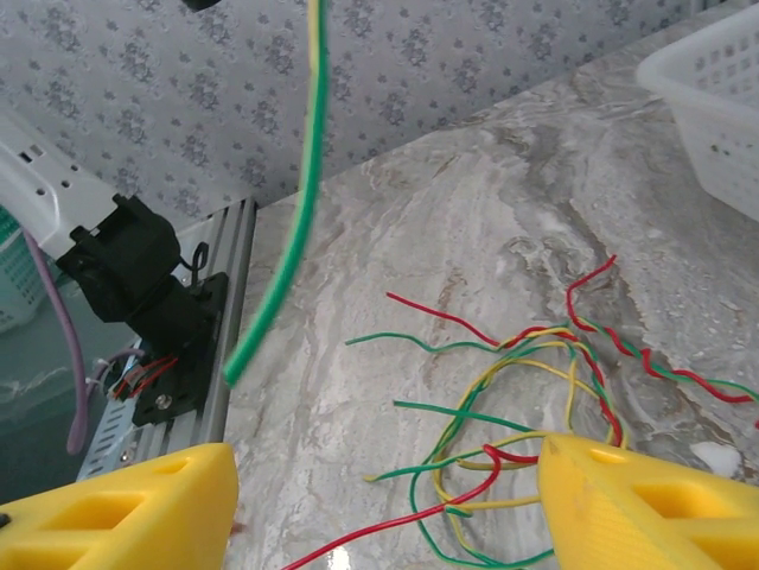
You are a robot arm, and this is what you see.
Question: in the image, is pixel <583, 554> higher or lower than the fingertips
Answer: lower

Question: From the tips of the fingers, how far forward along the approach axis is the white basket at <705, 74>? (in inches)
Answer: 11.3 inches

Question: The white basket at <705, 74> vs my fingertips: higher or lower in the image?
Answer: higher

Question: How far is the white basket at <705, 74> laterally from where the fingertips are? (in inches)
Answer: right: 9.0 inches

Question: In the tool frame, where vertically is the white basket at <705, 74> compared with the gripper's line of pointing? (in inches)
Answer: up: 2.7 inches

